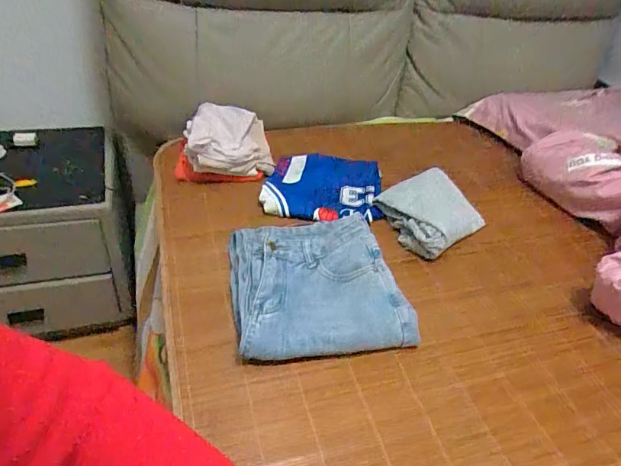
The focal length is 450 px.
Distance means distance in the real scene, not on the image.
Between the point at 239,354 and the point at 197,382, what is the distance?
0.06 metres

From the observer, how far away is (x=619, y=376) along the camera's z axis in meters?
0.65

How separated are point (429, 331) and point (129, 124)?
3.074ft

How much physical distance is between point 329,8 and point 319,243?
0.61 meters

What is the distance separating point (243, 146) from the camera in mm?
928

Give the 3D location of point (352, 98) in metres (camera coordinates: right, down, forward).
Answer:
(0.125, -0.396, 1.316)

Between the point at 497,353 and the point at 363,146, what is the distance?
0.75 m

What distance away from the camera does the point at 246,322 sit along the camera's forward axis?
604 millimetres

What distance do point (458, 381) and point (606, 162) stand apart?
2.040 ft

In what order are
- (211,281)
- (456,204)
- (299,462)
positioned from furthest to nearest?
(456,204) → (211,281) → (299,462)

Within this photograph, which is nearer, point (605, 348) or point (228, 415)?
point (228, 415)

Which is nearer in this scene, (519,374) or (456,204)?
(519,374)

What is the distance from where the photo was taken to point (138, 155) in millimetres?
1214

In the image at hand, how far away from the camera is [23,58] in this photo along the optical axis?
114.4cm

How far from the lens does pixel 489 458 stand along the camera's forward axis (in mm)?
533

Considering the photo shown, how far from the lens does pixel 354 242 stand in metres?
0.72

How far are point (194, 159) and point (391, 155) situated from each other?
603 mm

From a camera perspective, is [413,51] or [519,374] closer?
[519,374]

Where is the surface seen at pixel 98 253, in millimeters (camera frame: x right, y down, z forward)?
(-526, 51, 1115)

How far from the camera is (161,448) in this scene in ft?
1.04

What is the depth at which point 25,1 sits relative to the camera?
1076 millimetres

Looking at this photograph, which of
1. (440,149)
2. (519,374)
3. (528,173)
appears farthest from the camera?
(440,149)

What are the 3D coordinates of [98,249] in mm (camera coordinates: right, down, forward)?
(-523, 40, 1108)
